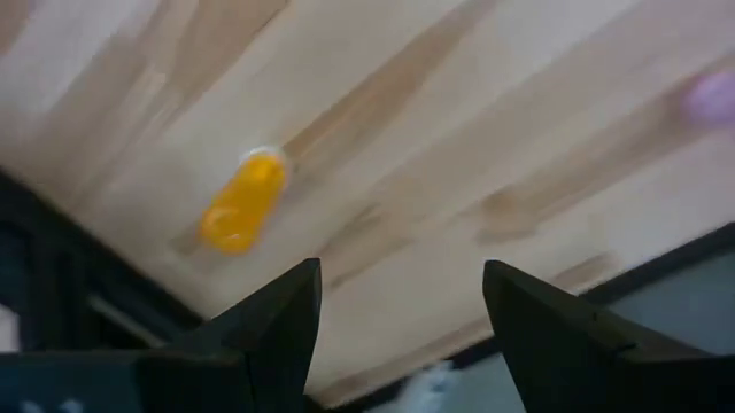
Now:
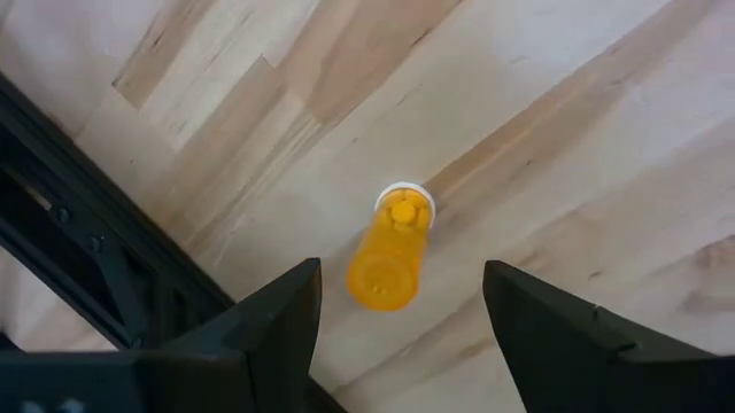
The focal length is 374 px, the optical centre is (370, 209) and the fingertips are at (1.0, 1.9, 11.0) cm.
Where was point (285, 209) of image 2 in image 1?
[161, 169]
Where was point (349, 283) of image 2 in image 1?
[204, 230]
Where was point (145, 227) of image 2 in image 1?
[18, 189]
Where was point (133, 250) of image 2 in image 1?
[8, 219]
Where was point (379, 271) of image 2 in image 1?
[238, 221]
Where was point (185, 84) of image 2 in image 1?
[40, 55]
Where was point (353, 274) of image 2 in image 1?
[210, 223]
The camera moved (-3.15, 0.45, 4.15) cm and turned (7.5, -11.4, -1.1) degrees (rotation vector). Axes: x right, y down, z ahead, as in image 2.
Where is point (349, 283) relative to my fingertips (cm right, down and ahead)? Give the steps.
Match in image 1: (204, 230)
Lens distortion: small
Corrected for the turn = (204, 230) rotated by (-7.5, 11.4, 1.1) degrees = (284, 275)
Parallax in x = 284 - 349 = -65 px
Pixels from centre = 284 - 370 = -86 px
Depth = (focal length · move right - pixels from centre · move ahead) / parallax = (374 · (-3.15) - (-86) · 4.15) / (-65) = (-1178.1 - (-356.9)) / (-65) = -821.2 / (-65) = 12.6 cm
Right of the camera = (x - centre x) · depth / focal length = (349 - 370) · 12.6 / 374 = -0.7 cm
Down from the camera = (y - centre y) · depth / focal length = (283 - 209) · 12.6 / 374 = 2.5 cm
From the fingertips = (right, down, depth) - fingertips = (-0.7, 2.5, 12.6) - (1.0, 1.9, 11.0) = (-1.7, 0.6, 1.6) cm
Would closing now pinch that exact spot? maybe
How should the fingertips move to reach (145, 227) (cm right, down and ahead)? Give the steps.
Match in image 1: (18, 189)
Lens distortion: small
Corrected for the turn = (18, 189) rotated by (-7.5, 11.4, 1.1) degrees = (137, 232)
Parallax in x = 137 - 145 = -8 px, too small to triangulate
Estimated depth ≈ 20.4 cm
Right of the camera = (x - centre x) · depth / focal length = (145 - 370) · 20.4 / 374 = -12.3 cm
Down from the camera = (y - centre y) · depth / focal length = (227 - 209) · 20.4 / 374 = 1.0 cm
From the fingertips = (right, down, depth) - fingertips = (-12.3, 1.0, 20.4) - (1.0, 1.9, 11.0) = (-13.3, -0.9, 9.4) cm
Would closing now pinch that exact spot? no
